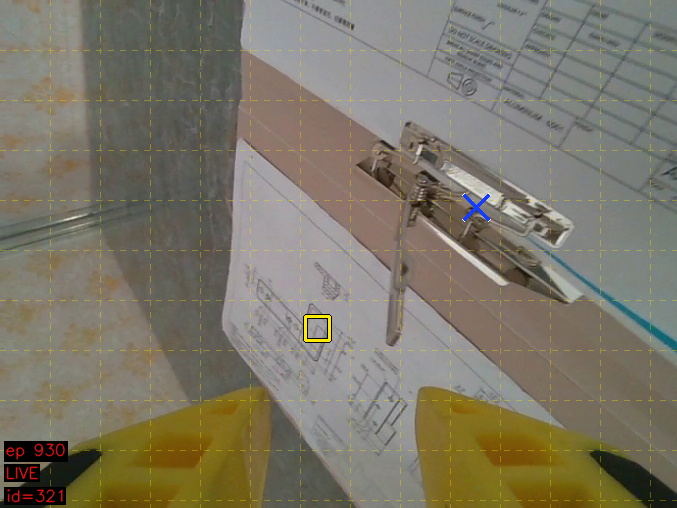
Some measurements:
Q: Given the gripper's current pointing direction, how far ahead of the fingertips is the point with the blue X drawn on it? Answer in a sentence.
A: Along where the gripper points, the separation between its tips and the point with the blue X drawn on it is 7.6cm.
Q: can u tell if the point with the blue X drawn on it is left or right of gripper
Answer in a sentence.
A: Compared with the jaws, the point with the blue X drawn on it is off to the right.
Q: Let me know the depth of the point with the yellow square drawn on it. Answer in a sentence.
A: In camera coordinates, the point with the yellow square drawn on it has a depth of 27.1cm.
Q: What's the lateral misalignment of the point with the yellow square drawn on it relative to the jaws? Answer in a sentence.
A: The horizontal offset in the image from the tool tip to the point with the yellow square drawn on it is 1.7cm left.
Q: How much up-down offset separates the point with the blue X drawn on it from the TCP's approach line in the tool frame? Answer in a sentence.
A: Seen from the wrist camera, the point with the blue X drawn on it sits off the gripper axis vertically, at 2.0cm up.
